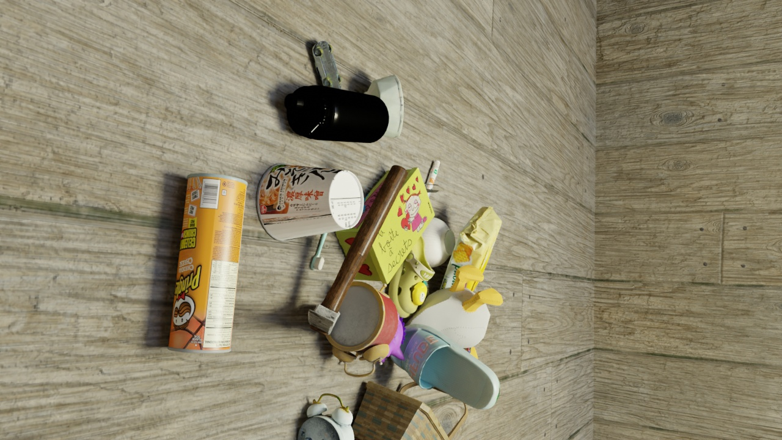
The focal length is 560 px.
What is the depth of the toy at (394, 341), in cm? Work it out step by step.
Edges: (400, 318), (380, 363)
Actual size across the line of sight ~ 9.5 cm
Size in the image = sqrt((400 - 380)**2 + (363 - 318)**2) = 49 px
Distance = focal length * actual size / size in the image = 560 * 9.5 / 49 = 108.6 cm
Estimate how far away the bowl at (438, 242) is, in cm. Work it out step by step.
Edges: (435, 217), (435, 267)
Actual size across the line of sight ~ 11.2 cm
Size in the image = 267 - 217 = 50 px
Distance = focal length * actual size / size in the image = 560 * 11.2 / 50 = 125.4 cm
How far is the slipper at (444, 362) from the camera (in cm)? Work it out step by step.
Edges: (400, 345), (497, 398)
Actual size across the line of sight ~ 20.8 cm
Size in the image = sqrt((497 - 400)**2 + (398 - 345)**2) = 111 px
Distance = focal length * actual size / size in the image = 560 * 20.8 / 111 = 104.9 cm
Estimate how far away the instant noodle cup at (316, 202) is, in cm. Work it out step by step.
Edges: (256, 202), (364, 202)
Actual size across the line of sight ~ 16.3 cm
Size in the image = 364 - 256 = 108 px
Distance = focal length * actual size / size in the image = 560 * 16.3 / 108 = 84.5 cm
